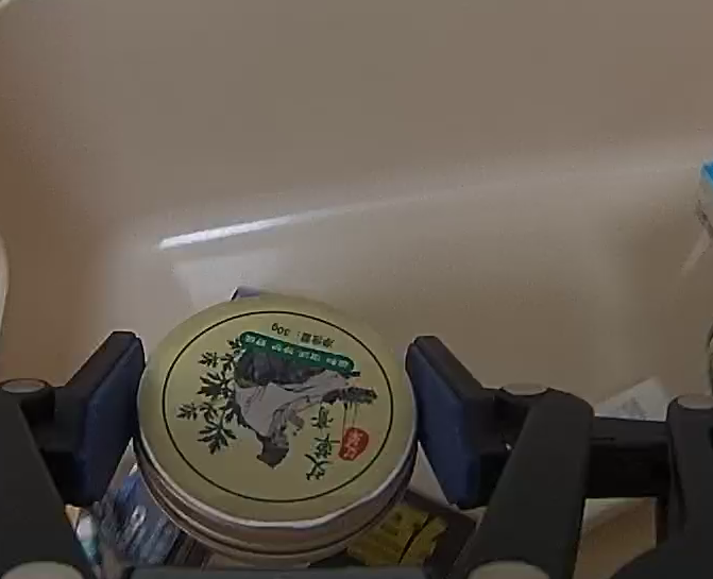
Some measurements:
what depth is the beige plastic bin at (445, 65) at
25.6 cm
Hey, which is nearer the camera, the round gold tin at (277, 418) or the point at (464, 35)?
the round gold tin at (277, 418)
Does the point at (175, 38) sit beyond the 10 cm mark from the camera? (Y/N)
Y
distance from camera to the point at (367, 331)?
14.8 cm
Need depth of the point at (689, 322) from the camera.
26.5 cm
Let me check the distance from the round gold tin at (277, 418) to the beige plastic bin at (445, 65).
15.9 cm
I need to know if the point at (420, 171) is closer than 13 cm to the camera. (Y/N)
N
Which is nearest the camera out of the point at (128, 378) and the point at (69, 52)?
the point at (128, 378)
